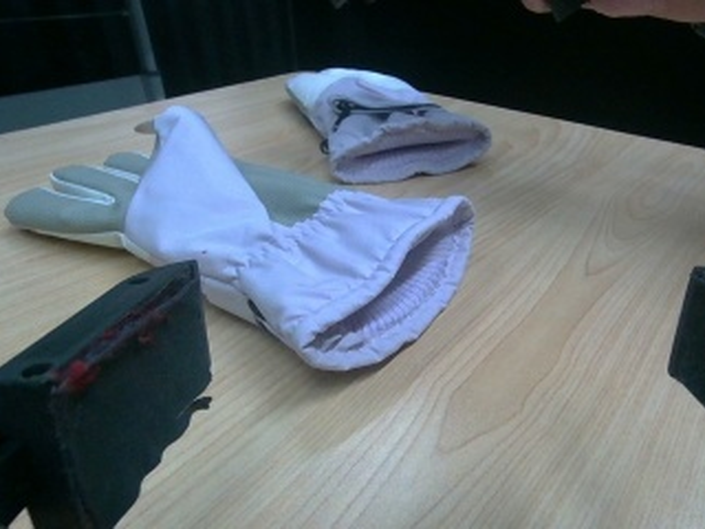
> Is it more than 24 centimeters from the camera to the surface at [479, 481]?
nope
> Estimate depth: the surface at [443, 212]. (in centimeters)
19.9 centimeters
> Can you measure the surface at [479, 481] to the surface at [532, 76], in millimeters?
499 millimeters
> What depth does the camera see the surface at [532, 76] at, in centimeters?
52.0 centimeters
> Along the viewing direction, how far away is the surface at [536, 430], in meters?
0.152 meters
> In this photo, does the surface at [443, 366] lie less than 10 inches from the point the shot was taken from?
yep
